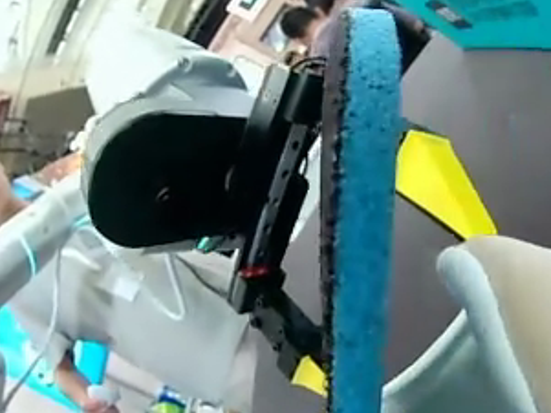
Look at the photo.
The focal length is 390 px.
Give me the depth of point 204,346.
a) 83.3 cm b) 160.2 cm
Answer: a
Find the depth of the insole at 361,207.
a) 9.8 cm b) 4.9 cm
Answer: b
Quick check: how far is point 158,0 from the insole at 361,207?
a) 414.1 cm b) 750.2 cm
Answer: b
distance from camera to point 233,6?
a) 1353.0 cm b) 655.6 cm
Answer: b
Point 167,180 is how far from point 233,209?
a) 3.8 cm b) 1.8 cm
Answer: a
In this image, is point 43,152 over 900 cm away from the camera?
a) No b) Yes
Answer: a
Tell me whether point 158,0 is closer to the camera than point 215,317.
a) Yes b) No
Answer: b
